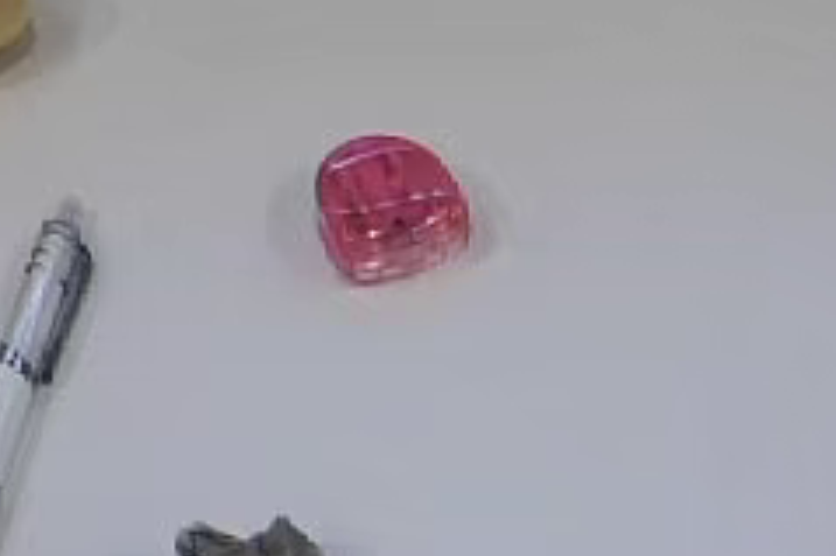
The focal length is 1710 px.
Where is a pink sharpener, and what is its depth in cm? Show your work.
Position in the image: (393, 204)
Opposite edges: (321, 219), (462, 191)
Span in the image = √((462 - 321)² + (219 - 191)²) = 144 px
True span ≈ 3.7 cm
Depth = focal length × true span / span in the image = 1710 × 3.7 / 144 = 43.9 cm
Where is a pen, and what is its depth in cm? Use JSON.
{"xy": [61, 264], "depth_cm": 44.3}
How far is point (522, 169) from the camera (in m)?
0.477
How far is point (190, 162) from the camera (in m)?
0.480
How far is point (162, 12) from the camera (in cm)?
52.0
